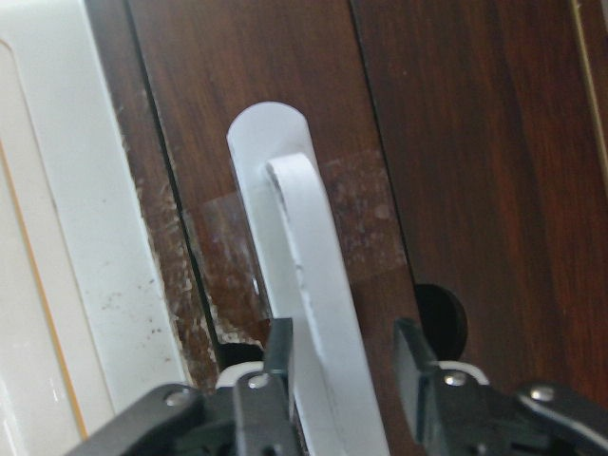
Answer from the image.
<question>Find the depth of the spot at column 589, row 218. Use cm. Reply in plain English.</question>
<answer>Seen from the camera, the spot at column 589, row 218 lies at a depth of 19.2cm.</answer>
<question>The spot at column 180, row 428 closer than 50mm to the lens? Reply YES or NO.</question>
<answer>NO.</answer>
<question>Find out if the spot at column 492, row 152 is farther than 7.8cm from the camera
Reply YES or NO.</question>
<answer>YES.</answer>
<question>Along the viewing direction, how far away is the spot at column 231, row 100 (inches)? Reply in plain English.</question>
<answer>Along the camera's viewing axis, the spot at column 231, row 100 is 6.4in out.</answer>
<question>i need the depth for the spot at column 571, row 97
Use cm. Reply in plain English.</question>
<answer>Measured from the camera, the spot at column 571, row 97 is 18.9cm away.</answer>
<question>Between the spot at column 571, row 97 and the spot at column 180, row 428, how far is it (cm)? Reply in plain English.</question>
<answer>Going straight from the spot at column 180, row 428 to the spot at column 571, row 97 covers 19.5cm.</answer>
